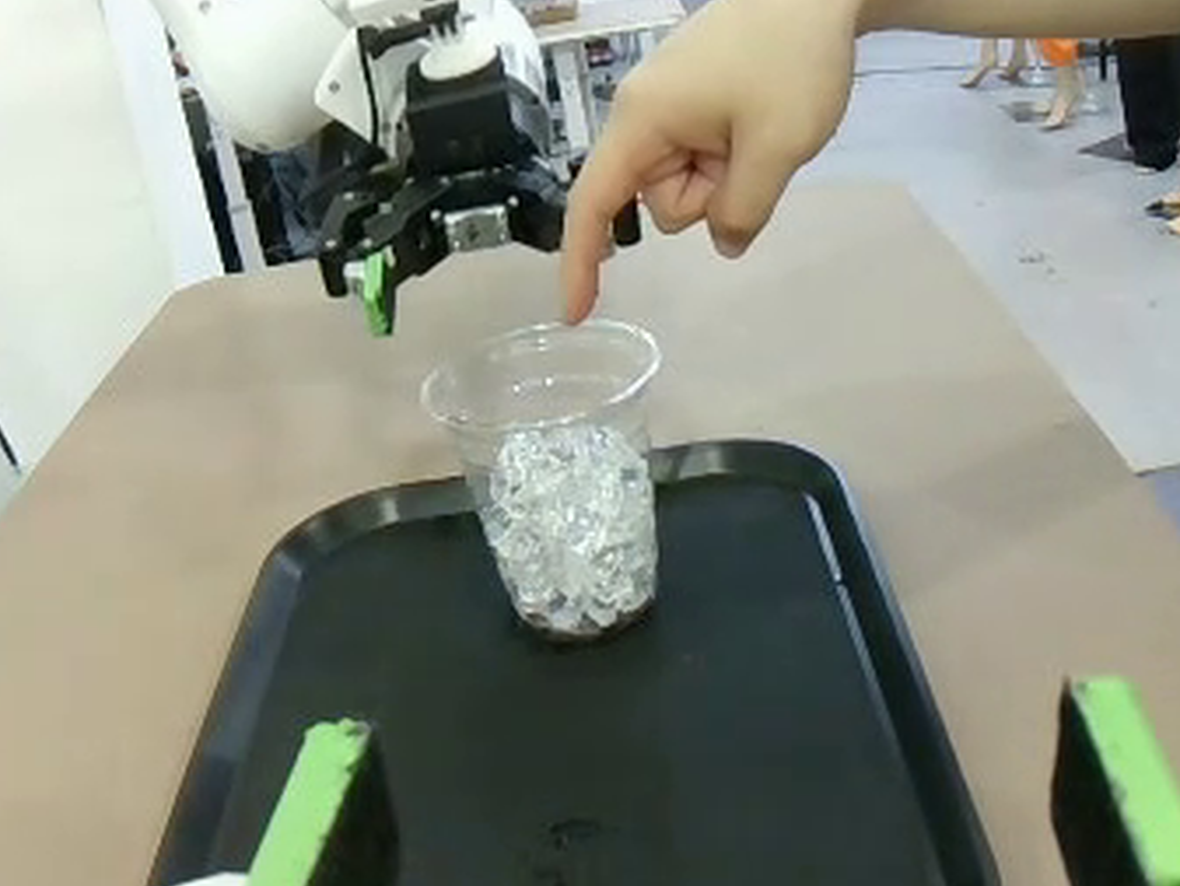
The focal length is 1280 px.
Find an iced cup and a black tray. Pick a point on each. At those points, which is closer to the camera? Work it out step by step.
Iced cup: pixel (540, 404), depth ≈ 47.1 cm
Black tray: pixel (698, 852), depth ≈ 35.8 cm
Comparison: 35.8 < 47.1
Closer: black tray
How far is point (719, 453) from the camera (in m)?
0.564
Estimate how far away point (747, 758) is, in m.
0.393
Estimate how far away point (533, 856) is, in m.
0.368
